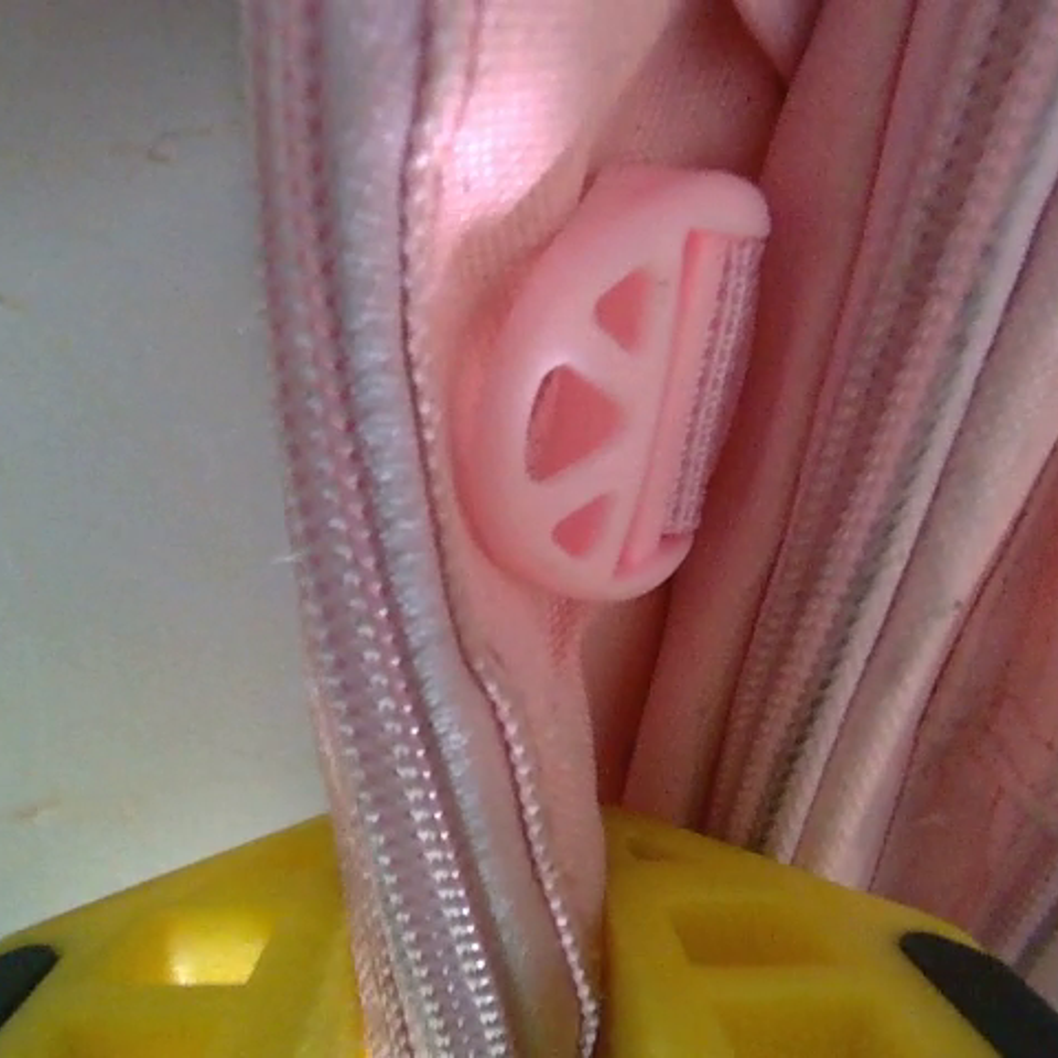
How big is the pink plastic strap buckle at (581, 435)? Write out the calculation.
Physical size ≈ 3.3 cm
Edges: (538, 584), (661, 168)
Size in the image = √((661 - 538)² + (584 - 168)²) = 434 px
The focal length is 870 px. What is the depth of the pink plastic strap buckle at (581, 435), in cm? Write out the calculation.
Distance from the camera = focal length × physical size / size in the image = 870 × 3.3 / 434 = 6.6 cm
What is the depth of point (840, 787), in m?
0.079
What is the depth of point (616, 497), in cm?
6.8
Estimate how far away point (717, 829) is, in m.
0.086
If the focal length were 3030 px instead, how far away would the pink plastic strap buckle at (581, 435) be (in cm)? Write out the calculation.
Distance from the camera = focal length × physical size / size in the image = 3030 × 3.3 / 434 = 23.0 cm
